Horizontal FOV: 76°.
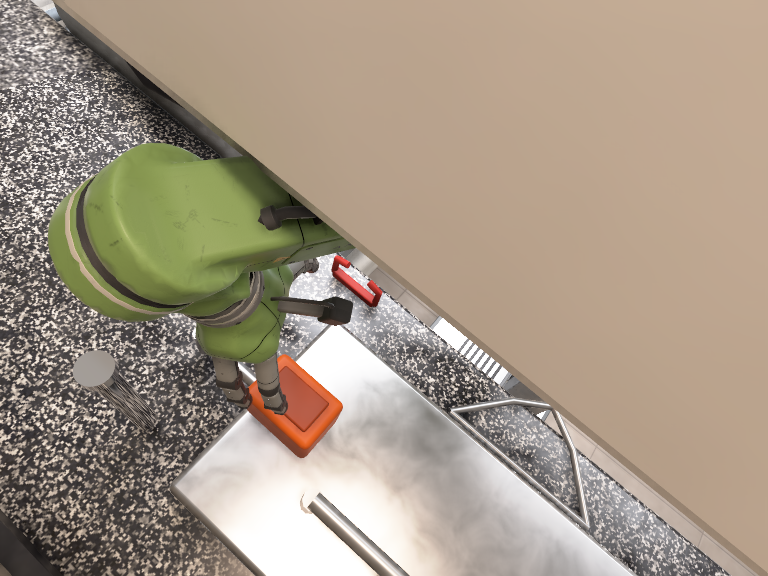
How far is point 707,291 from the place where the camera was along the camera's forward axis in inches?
4.62

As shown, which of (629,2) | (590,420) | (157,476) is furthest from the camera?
(157,476)

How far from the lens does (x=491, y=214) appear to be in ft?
0.48

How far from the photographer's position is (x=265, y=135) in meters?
0.20

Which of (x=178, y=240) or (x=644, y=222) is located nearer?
(x=644, y=222)

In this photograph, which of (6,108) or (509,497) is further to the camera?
(6,108)

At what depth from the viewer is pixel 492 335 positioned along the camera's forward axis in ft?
0.61

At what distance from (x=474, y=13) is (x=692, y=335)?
0.10 m

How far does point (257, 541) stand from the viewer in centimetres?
59.9

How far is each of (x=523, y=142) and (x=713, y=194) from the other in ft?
0.14

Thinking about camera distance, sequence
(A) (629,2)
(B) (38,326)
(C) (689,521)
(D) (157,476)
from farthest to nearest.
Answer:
(C) (689,521) → (B) (38,326) → (D) (157,476) → (A) (629,2)

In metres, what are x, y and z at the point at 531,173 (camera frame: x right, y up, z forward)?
(0.038, 0.030, 0.127)

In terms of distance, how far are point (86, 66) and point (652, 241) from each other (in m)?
1.12

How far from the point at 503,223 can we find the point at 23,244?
0.85 metres

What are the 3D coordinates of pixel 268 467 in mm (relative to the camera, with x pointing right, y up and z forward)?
(-151, -234, 639)

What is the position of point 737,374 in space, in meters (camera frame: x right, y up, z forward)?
(0.092, -0.023, 0.128)

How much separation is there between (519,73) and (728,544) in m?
0.23

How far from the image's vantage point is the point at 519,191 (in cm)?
13.3

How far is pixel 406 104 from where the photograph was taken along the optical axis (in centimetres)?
13.9

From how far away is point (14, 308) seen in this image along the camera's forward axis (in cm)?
71.2

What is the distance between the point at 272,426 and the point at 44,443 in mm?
325

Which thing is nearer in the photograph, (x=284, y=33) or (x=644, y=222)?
(x=644, y=222)

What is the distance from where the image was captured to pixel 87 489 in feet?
2.07
